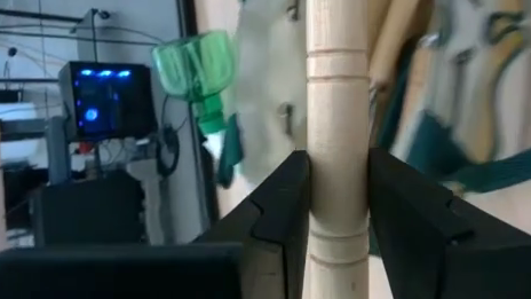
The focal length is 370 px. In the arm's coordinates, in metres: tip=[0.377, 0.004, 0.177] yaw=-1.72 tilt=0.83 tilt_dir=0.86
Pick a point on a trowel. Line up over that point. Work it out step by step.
Trowel: pixel (338, 84)
Going straight down, the gripper lands at: (500, 138)
Error right in the picture: about 0.009 m, ignoring height (the point only appears left of the landing spot because of the viewpoint)
Error up in the picture: about 0.022 m
Picture right, in the arm's axes = (cos(yaw), sin(yaw)) = (cos(-1.72), sin(-1.72)) = (-0.149, -0.989)
Picture up, in the arm's axes = (-sin(yaw), cos(yaw)) = (0.989, -0.149)
Move = error right * picture right + error up * picture up = 0.009 * (-0.149, -0.989) + 0.022 * (0.989, -0.149) = (0.020, -0.012) m
Goal = tip + move = (0.377, 0.004) + (0.020, -0.012) = (0.397, -0.008) m
Distance to move = sqrt(0.020^2 + (-0.012)^2) = 0.023 m
Already lined up (within 0.02 m)? 0.023 >= 0.02, so no
